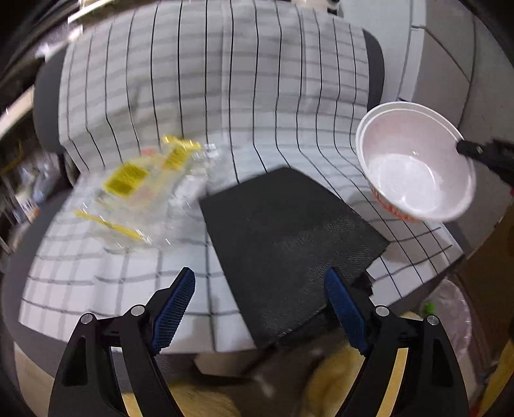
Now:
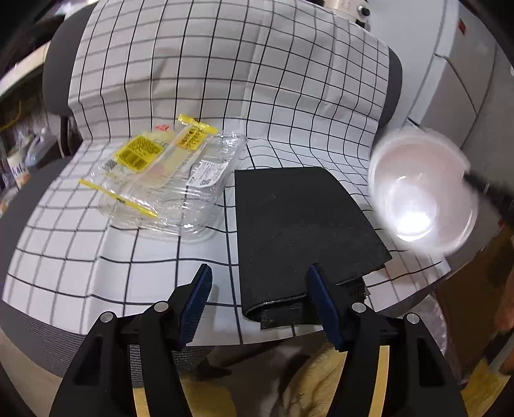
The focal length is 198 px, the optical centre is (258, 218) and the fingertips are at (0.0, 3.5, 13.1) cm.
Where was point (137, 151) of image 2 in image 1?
[124, 178]
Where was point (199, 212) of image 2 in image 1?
[181, 228]
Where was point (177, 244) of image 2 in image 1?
[160, 260]
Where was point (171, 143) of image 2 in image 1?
[155, 165]
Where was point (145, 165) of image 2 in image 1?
[132, 190]
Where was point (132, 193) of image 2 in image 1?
[120, 218]
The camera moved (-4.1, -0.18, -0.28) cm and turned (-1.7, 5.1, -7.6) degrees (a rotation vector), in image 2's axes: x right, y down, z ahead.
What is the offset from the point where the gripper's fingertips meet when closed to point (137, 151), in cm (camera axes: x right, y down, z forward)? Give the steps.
Match in image 1: (124, 178)
Lens distortion: too large to triangulate
Estimated depth ≈ 21.1 cm
Right of the camera ≈ -15.8 cm
Down from the camera ≈ -8.7 cm
From the fingertips = (right, down, depth) − fingertips = (-15.8, -8.7, 21.1) − (0.0, 3.5, 13.1) = (-15.8, -12.2, 8.0) cm
Between the fingers? no
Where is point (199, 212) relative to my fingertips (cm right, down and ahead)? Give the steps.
Match in image 1: (181, 228)
Lens distortion: too large to triangulate
Estimated depth ≈ 19.8 cm
Right of the camera ≈ -6.1 cm
Down from the camera ≈ -0.6 cm
From the fingertips = (right, down, depth) − fingertips = (-6.1, -0.6, 19.8) − (0.0, 3.5, 13.1) = (-6.1, -4.1, 6.7) cm
Between the fingers? no
